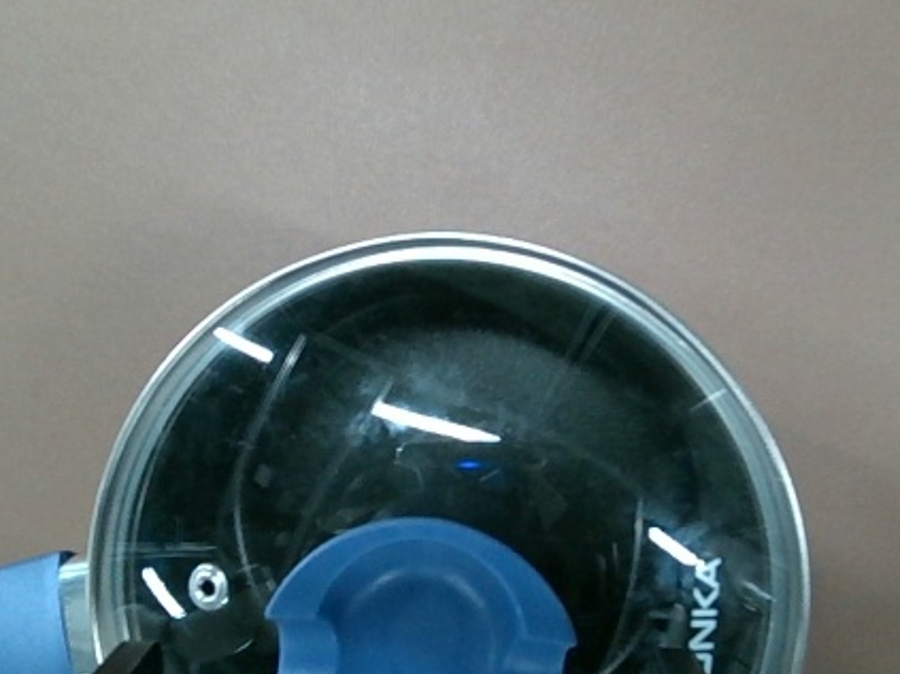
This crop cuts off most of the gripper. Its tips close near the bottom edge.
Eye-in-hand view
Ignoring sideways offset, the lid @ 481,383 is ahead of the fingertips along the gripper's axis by 0.04 m.
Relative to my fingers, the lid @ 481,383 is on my right.
